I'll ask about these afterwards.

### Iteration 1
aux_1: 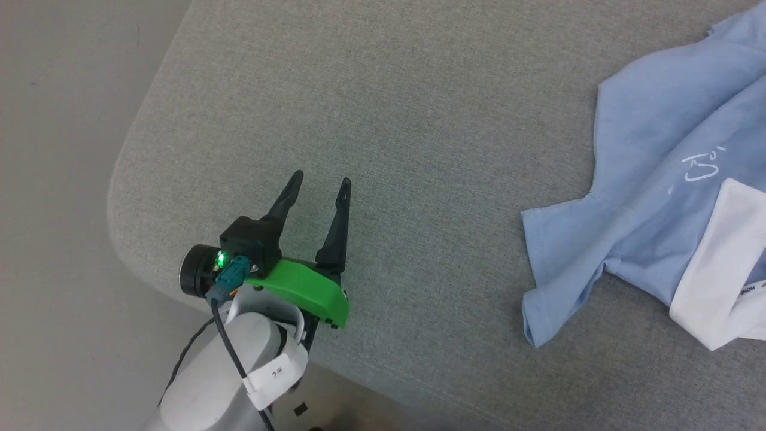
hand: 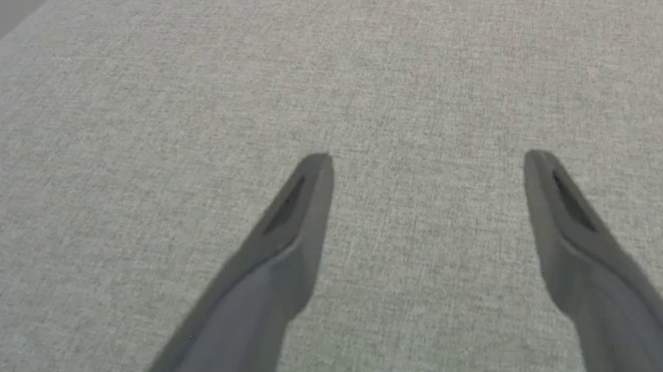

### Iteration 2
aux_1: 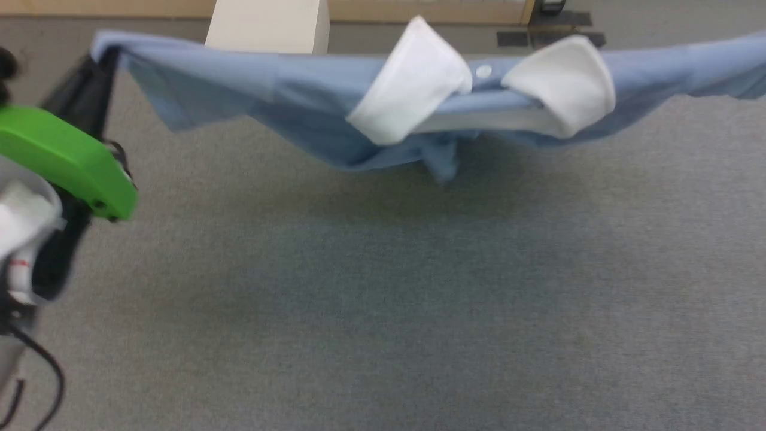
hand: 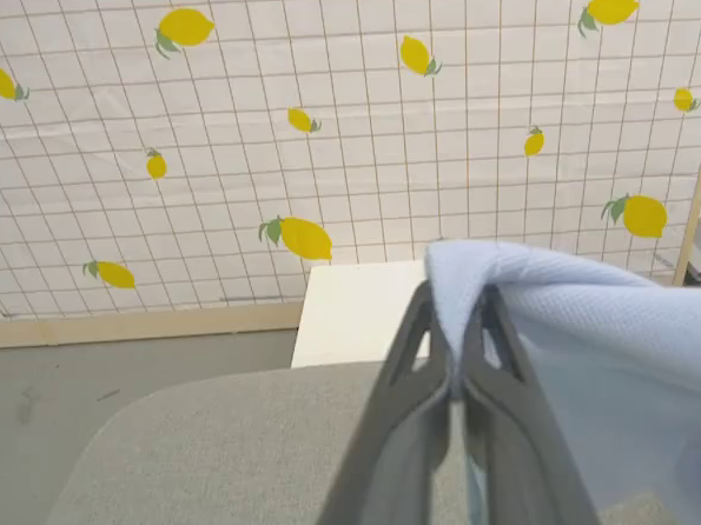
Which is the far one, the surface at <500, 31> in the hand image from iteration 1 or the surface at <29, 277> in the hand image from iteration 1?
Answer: The surface at <500, 31> in the hand image from iteration 1
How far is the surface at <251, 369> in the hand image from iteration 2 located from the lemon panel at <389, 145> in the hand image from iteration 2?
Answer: About 18.6 inches
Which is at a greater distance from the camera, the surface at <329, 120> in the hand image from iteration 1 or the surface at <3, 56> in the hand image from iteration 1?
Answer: The surface at <3, 56> in the hand image from iteration 1
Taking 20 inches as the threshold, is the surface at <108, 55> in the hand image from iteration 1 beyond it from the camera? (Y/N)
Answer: N
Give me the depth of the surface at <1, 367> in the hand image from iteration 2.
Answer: About 45.7 inches
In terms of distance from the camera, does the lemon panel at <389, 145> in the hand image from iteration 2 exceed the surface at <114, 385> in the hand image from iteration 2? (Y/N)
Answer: N
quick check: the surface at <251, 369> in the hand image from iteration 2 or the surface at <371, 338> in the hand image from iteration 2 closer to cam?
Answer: The surface at <371, 338> in the hand image from iteration 2
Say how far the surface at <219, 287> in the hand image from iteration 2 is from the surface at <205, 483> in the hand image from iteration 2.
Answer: About 25.5 inches
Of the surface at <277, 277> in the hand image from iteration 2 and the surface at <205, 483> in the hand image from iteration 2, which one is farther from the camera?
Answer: The surface at <277, 277> in the hand image from iteration 2
